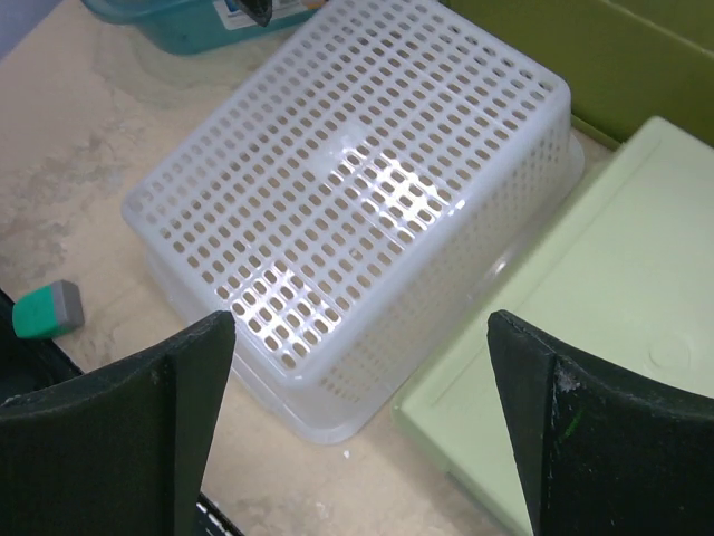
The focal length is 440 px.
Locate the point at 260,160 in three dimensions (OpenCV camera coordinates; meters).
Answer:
(-0.072, -0.078, 0.302)

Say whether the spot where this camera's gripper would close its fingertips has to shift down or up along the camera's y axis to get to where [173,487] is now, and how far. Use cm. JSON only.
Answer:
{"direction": "down", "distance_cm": 3.4}

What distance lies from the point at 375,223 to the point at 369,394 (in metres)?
0.14

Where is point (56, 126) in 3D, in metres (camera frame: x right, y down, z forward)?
(-0.330, -0.157, 0.463)

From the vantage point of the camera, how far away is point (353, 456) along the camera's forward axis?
33.9cm

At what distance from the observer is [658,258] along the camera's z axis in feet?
0.87

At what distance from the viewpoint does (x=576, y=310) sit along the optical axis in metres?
0.26

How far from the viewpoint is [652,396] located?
7.5 centimetres

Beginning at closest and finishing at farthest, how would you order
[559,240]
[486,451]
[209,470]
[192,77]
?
[486,451] < [559,240] < [209,470] < [192,77]

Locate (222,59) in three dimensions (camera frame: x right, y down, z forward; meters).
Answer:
(-0.150, -0.226, 0.459)

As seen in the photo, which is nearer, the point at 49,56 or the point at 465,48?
the point at 465,48

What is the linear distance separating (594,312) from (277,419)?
24.7 cm

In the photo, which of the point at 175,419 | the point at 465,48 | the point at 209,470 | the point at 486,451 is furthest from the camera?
the point at 209,470

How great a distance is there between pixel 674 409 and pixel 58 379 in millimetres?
456

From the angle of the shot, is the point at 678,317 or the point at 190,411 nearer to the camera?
the point at 190,411

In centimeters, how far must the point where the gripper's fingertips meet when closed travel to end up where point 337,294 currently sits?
12.0

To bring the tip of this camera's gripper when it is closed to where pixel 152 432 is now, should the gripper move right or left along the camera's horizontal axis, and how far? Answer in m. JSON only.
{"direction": "left", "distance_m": 0.044}

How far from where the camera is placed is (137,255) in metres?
0.41

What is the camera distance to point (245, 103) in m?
0.32

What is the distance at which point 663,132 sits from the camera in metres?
0.28

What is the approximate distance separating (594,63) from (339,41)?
0.20 m

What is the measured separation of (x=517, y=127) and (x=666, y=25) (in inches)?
4.56

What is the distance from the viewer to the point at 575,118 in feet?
1.25

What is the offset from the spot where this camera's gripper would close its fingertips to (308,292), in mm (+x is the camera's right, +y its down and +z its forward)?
(-33, -5, 122)

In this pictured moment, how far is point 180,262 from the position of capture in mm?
290

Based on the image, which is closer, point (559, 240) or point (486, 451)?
point (486, 451)

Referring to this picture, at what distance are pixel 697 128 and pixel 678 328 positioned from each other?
158 millimetres
